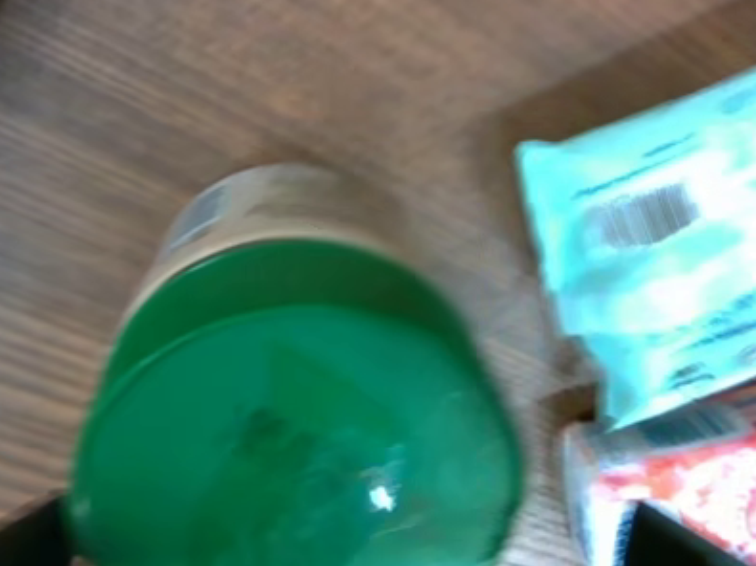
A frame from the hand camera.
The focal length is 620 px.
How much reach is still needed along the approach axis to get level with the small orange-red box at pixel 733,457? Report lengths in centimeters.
In the gripper's forward direction, the gap from the tips to the small orange-red box at pixel 733,457 measures 6.8 cm.
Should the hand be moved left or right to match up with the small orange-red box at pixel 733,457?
Relative to the end effector, the small orange-red box at pixel 733,457 falls on the right.
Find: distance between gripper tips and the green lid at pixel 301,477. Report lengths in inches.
From the end effector fingertips to the green lid at pixel 301,477 it is 0.9 in.
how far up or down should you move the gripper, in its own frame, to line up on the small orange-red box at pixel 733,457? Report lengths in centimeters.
The up/down move of the end effector in its own frame that lines it up with the small orange-red box at pixel 733,457 is 4.1 cm down.
